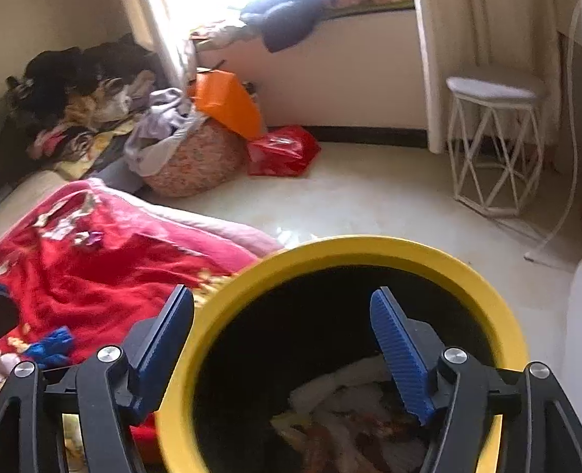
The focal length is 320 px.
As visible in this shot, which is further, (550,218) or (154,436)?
(550,218)

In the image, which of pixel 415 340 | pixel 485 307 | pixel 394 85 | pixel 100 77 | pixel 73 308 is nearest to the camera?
pixel 415 340

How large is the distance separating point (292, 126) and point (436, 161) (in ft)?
2.57

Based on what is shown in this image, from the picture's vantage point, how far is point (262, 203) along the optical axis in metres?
1.37

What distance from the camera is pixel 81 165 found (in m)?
1.44

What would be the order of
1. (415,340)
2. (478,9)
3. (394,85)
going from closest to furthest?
1. (415,340)
2. (478,9)
3. (394,85)

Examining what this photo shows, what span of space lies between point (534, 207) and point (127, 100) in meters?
2.06

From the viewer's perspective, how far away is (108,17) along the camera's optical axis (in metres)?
1.85

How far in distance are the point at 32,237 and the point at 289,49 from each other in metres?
1.35

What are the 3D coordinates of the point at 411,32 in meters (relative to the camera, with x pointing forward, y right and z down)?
(0.994, 0.491, -0.801)

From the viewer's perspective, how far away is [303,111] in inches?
61.97

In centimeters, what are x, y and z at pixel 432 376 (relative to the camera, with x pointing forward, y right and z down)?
(7.3, 3.8, 3.8)

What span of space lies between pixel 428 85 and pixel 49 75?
1.95 m

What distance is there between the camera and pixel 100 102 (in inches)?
56.77

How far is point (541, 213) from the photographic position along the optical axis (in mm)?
843

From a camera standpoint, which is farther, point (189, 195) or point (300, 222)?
point (189, 195)

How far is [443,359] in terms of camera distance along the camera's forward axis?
0.07m

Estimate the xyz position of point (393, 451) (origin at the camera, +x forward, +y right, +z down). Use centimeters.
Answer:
(28.8, 11.8, 25.1)

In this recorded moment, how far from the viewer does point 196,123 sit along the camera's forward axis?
139.3cm

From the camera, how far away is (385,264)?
0.909 feet

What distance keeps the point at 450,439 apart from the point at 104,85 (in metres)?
1.97

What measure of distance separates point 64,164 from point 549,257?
220.8 centimetres

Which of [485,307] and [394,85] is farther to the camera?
[394,85]
